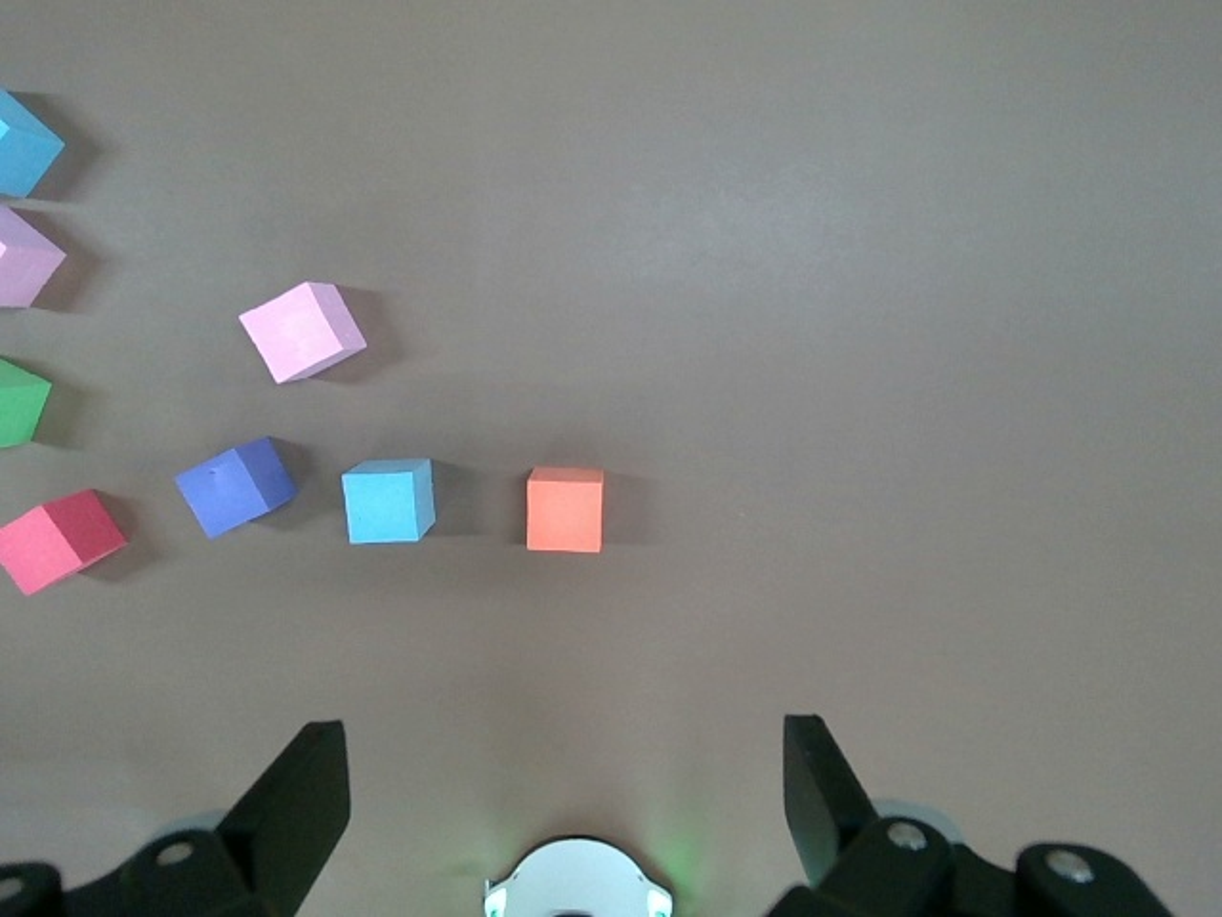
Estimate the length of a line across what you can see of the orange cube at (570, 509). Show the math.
Physical size: about 6.2 cm
Edge pixels: (527, 509), (602, 509)
Size in pixels = 602 - 527 = 75 px
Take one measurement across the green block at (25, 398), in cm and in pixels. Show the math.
Physical size: about 6.4 cm
Edge pixels: (25, 371), (25, 442)
Size in pixels = 442 - 371 = 71 px
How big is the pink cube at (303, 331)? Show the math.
Physical size: about 7.8 cm
Edge pixels: (260, 354), (346, 309)
Size in pixels = sqrt((346 - 260)^2 + (354 - 309)^2) = 97 px
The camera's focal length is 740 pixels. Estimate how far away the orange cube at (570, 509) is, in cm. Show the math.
Distance = focal length * physical size / size in pixels = 740 * 6.2 / 75 = 61.2 cm
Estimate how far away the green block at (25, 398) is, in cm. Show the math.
Distance = focal length * physical size / size in pixels = 740 * 6.4 / 71 = 66.7 cm
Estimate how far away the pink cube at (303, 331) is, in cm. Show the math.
Distance = focal length * physical size / size in pixels = 740 * 7.8 / 97 = 59.5 cm
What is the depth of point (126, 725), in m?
0.71
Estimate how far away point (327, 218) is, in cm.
62.5
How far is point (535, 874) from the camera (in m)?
0.71
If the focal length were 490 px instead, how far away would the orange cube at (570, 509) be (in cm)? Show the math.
Distance = focal length * physical size / size in pixels = 490 * 6.2 / 75 = 40.5 cm
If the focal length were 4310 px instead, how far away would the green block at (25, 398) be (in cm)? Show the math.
Distance = focal length * physical size / size in pixels = 4310 * 6.4 / 71 = 388.5 cm
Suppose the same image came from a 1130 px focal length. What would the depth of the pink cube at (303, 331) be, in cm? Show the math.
Distance = focal length * physical size / size in pixels = 1130 * 7.8 / 97 = 90.9 cm
